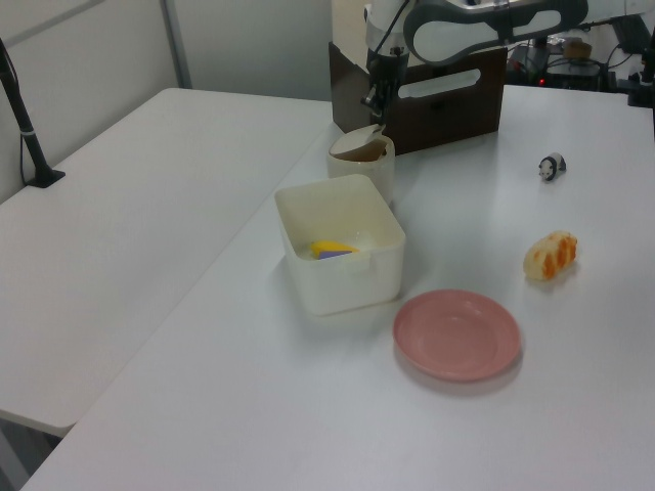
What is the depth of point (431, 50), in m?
0.94
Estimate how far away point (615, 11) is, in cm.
89.1
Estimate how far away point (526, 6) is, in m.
0.88
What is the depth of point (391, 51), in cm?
107.3
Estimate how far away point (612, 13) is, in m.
0.90
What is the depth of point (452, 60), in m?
0.97
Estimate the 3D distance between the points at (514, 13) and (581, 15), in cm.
9.4
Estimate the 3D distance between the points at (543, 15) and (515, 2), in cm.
4.5
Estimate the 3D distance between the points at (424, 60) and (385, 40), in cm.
11.9
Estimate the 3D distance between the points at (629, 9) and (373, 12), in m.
0.39
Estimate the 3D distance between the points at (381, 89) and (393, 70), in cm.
5.0
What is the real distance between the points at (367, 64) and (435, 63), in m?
0.20
